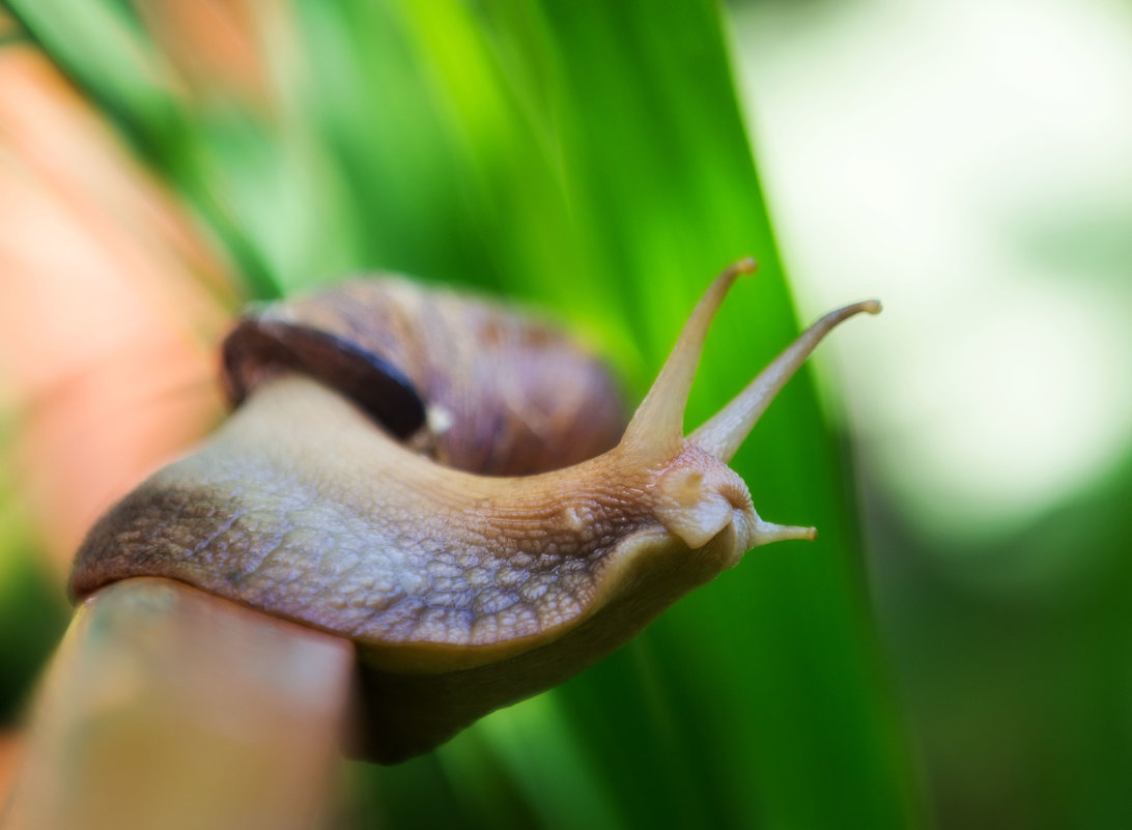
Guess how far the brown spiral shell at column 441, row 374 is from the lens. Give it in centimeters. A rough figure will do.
About 11 centimeters.
